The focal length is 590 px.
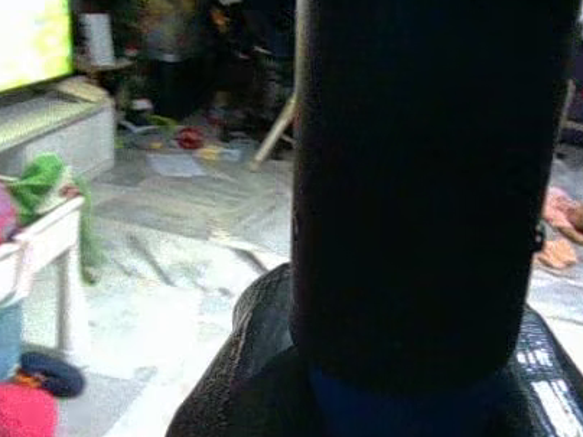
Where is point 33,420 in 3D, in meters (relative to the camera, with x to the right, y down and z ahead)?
(-0.469, 0.369, 1.073)

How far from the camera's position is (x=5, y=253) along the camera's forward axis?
0.960m

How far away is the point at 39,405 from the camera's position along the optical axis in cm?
110.5

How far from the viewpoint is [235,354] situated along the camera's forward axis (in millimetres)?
65

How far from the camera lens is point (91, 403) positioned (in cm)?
120.7

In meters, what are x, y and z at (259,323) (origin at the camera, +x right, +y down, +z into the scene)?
(-0.004, 0.012, 0.067)

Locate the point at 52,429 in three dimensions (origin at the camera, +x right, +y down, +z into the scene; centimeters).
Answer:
(-44.1, 39.1, 108.7)

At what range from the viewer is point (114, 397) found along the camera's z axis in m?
1.231

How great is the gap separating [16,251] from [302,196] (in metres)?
1.034

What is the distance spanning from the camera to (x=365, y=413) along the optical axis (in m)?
0.059

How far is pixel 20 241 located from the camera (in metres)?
0.995

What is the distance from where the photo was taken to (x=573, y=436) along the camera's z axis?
57mm

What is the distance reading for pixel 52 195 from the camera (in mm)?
1074
